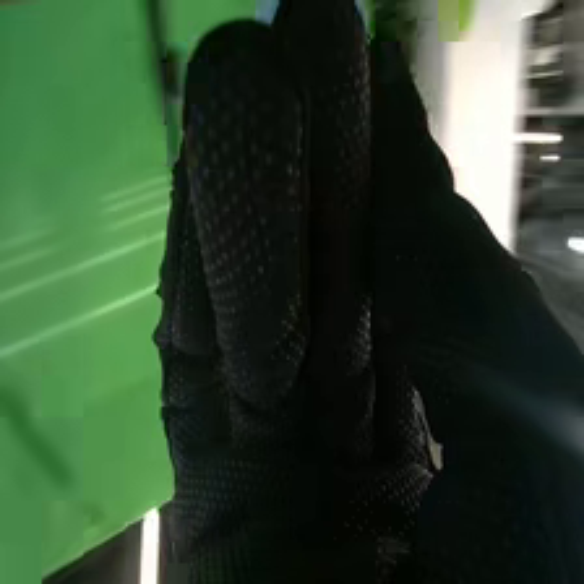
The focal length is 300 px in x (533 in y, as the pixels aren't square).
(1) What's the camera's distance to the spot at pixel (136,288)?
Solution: Around 1137 millimetres.
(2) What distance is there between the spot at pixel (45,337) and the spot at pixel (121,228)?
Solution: That's roughly 346 millimetres.
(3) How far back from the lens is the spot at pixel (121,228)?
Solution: 1072 millimetres, roughly.
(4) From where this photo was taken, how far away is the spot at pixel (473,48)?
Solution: I'd estimate 2383 millimetres.
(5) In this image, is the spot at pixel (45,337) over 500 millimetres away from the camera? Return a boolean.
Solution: true
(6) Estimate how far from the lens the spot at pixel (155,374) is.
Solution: It's about 1236 millimetres away.
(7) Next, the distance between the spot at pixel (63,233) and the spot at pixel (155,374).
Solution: About 438 millimetres.
